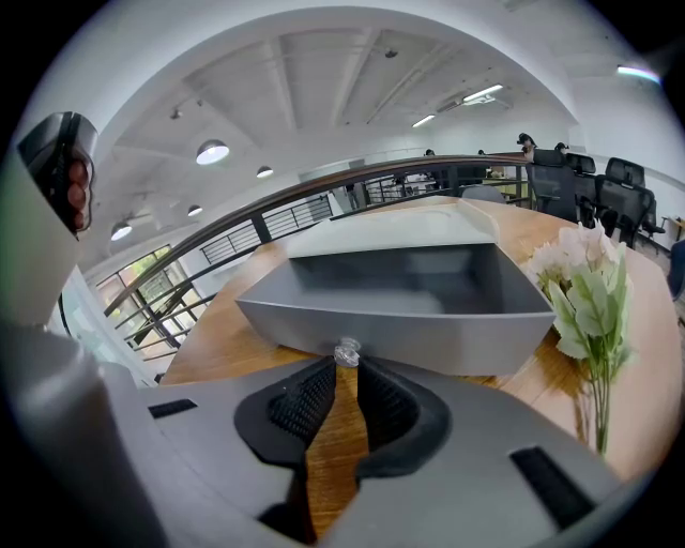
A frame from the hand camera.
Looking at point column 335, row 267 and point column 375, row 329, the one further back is point column 335, row 267.
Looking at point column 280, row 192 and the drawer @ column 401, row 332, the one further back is point column 280, row 192.
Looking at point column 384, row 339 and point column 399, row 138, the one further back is point column 399, row 138.
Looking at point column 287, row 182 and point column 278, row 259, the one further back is point column 287, row 182.
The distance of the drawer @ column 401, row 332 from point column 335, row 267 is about 14 centimetres.
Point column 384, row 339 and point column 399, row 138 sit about 724 centimetres from each other.
